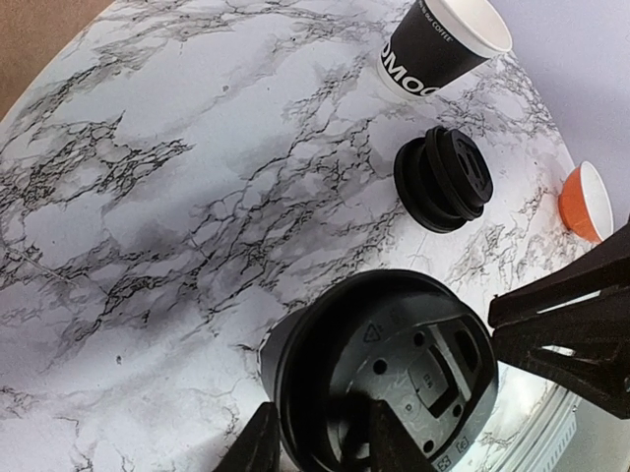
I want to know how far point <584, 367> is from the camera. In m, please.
~0.096 metres.

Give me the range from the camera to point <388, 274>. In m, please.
~0.117 metres.

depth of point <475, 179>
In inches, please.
~10.3 inches.

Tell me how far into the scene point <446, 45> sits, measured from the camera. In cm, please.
~21.5 centimetres.

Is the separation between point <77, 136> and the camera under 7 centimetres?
No.

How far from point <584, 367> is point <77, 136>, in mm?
~304 millimetres.

